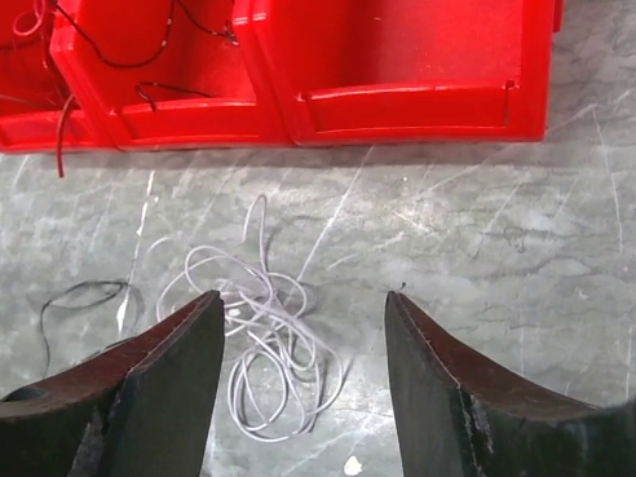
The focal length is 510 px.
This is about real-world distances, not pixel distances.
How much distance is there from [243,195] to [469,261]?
0.14 m

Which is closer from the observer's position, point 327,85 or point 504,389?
point 504,389

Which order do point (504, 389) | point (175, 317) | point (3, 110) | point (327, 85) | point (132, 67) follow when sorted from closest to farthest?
point (504, 389)
point (175, 317)
point (327, 85)
point (132, 67)
point (3, 110)

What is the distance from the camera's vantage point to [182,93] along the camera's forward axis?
33.3cm

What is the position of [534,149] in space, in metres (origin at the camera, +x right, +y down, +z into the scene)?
(0.103, -0.042, 0.239)

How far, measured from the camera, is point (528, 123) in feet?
0.68

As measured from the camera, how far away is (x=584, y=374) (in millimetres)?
217

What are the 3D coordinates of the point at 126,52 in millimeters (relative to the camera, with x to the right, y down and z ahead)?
(-114, -111, 302)

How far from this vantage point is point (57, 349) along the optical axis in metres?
0.35

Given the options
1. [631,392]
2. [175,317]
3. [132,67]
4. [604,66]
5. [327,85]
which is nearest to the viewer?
[175,317]

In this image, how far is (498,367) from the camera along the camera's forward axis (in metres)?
0.09

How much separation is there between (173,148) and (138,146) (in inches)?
0.89

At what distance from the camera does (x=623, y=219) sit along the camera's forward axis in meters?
0.22

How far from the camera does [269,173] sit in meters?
0.30

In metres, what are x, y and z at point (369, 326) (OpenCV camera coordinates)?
(0.026, 0.045, 0.261)

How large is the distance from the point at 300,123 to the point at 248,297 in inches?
4.17

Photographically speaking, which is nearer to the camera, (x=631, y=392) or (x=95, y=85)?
(x=631, y=392)

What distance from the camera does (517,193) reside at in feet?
0.79

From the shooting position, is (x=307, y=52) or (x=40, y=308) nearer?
(x=307, y=52)

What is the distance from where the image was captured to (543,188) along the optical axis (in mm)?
235

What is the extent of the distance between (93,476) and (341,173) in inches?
8.98

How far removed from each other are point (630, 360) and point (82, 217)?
0.34 meters

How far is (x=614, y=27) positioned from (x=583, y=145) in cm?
5.7
